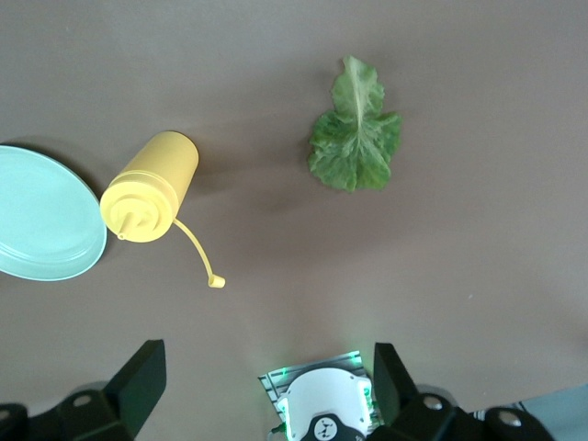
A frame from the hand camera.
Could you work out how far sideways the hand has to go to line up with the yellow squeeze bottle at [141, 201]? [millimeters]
Looks like 119 mm left.

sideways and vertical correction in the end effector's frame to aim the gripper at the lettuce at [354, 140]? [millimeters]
It's 86 mm right and 129 mm up.

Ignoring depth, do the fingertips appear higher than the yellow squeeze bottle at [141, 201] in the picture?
No.

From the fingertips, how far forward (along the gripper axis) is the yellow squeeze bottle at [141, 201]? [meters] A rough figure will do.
Approximately 0.15 m.

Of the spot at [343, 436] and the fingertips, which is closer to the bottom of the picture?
The spot at [343, 436] is closer to the bottom edge than the fingertips.

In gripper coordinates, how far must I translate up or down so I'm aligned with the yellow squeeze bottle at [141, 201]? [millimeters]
Shift 61 mm up.

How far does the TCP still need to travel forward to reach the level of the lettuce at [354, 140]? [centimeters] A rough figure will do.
30 cm or so.

